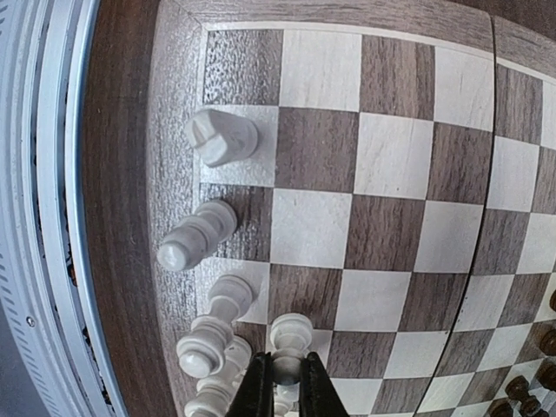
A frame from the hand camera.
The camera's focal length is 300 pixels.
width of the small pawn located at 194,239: 0.5 inches.
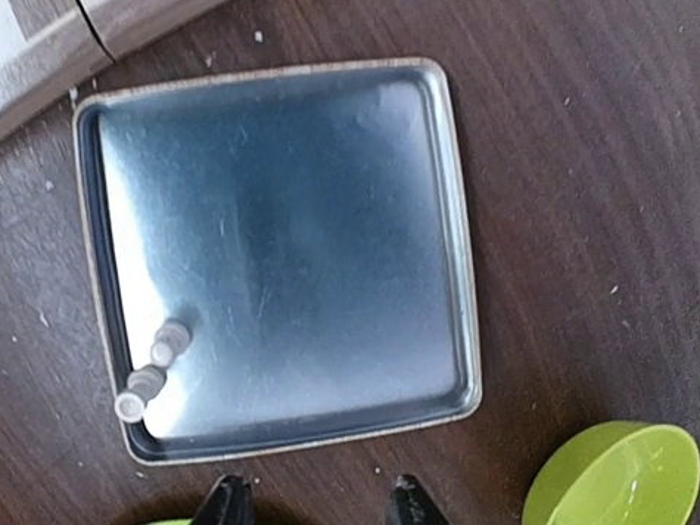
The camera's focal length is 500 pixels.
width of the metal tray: 6.9 inches.
